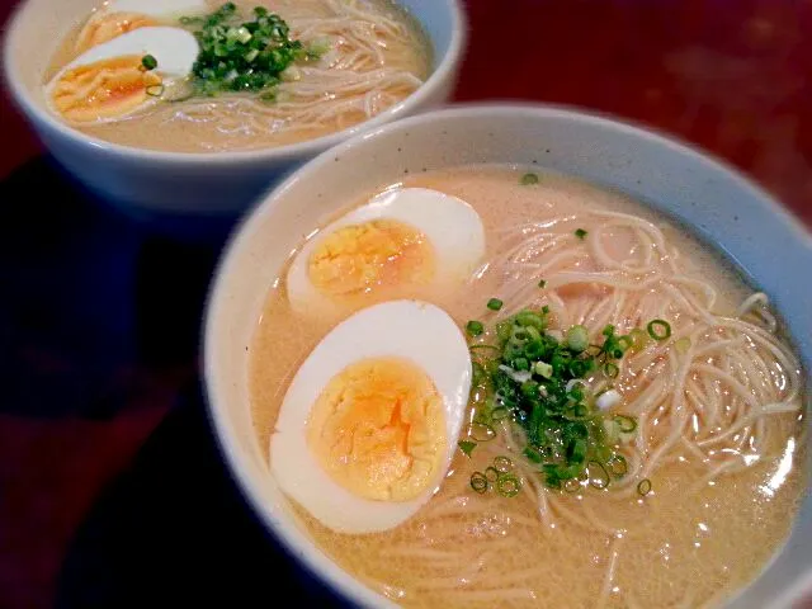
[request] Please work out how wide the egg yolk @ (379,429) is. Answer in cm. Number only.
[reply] 3.1
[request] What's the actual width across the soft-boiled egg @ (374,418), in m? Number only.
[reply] 0.039
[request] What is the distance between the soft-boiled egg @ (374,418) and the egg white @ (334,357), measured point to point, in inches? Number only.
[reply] 0.8
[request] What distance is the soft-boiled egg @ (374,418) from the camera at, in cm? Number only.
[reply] 24.5
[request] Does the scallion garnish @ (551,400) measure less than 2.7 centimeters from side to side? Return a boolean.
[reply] False
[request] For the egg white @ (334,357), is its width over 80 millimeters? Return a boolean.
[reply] False
